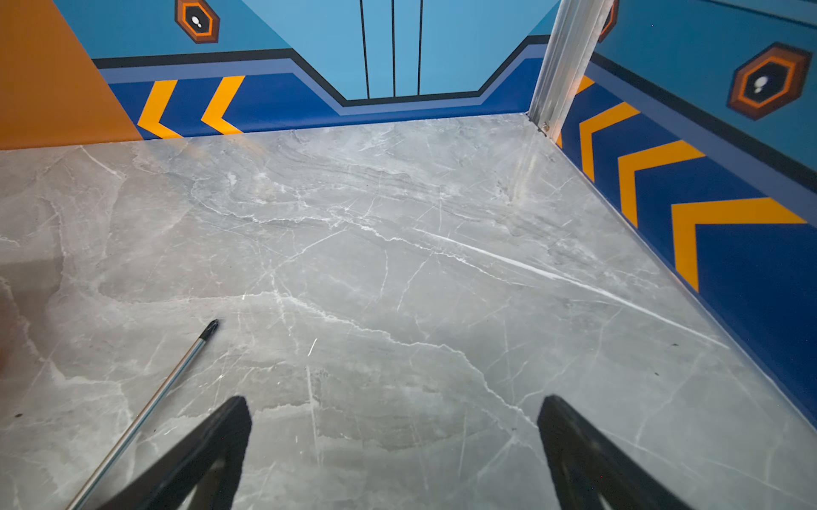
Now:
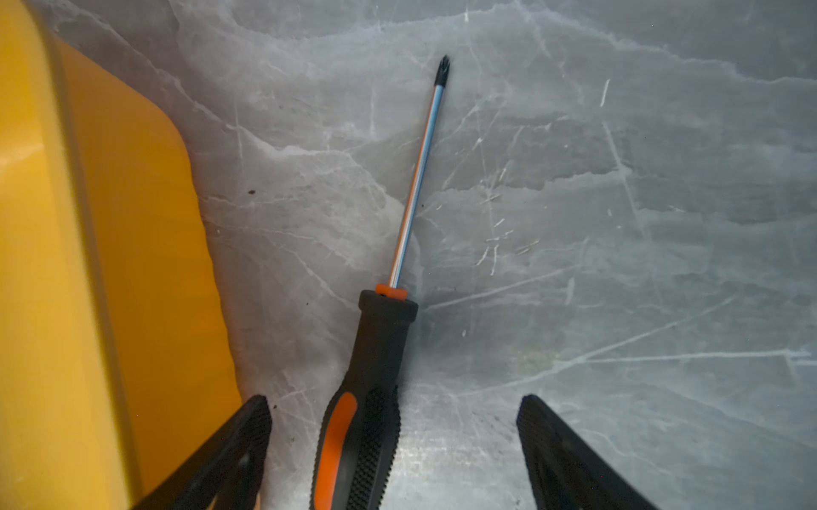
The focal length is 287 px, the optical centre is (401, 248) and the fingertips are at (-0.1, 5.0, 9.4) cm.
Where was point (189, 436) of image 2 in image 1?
out of view
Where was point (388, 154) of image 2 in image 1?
[149, 385]
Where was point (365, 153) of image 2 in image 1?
[133, 383]
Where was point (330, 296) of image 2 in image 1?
out of view
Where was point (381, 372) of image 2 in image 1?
out of view
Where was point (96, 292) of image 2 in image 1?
out of view
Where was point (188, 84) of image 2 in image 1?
[34, 327]
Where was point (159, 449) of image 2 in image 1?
out of view
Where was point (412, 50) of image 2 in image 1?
[202, 314]
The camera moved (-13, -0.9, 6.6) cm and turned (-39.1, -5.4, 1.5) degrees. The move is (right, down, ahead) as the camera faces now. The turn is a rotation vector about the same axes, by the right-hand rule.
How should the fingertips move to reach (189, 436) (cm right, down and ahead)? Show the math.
Same point in image 1: out of view, so can't triangulate
Depth ~ 9.7 cm
Right of the camera ~ -7.2 cm
Down from the camera ~ 6.0 cm
From the fingertips = (right, down, depth) - fingertips = (-7.2, 6.0, 9.7) - (-0.1, 5.0, 9.4) = (-7.1, 1.0, 0.3) cm
Is that point where the fingertips would close? no
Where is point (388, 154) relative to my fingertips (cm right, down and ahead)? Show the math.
Same point in image 1: (149, 385)
Lens distortion: small
Corrected for the turn = (149, 385) rotated by (39.1, 5.4, -1.5) degrees = (210, 182)
Shift in x = 210 - 388 = -178 px
Pixels from centre = 210 - 401 = -191 px
Depth = (focal length * move right - pixels from centre * move ahead) / shift = (287 * (-13) - (-191) * 6.6) / (-178) = (-3731 - (-1260.6)) / (-178) = -2470.4 / (-178) = 13.9 cm
Right of the camera ~ -0.6 cm
Down from the camera ~ -4.2 cm
From the fingertips = (right, down, depth) - fingertips = (-0.6, -4.2, 13.9) - (-0.1, 5.0, 9.4) = (-0.5, -9.2, 4.5) cm
Is that point where the fingertips would close? no
